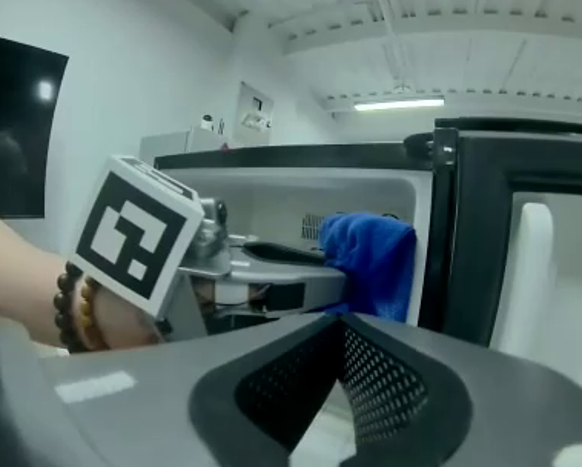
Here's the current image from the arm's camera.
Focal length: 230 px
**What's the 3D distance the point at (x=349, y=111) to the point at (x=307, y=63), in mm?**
It's about 1304 millimetres.

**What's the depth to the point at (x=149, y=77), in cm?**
I'd say 138.0 centimetres.

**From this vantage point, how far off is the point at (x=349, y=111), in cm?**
I'd estimate 354.4 centimetres.

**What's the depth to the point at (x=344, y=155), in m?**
Its depth is about 0.177 metres.

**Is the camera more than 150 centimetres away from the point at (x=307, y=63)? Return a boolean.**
True

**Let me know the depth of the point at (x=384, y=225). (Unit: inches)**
About 6.4 inches.

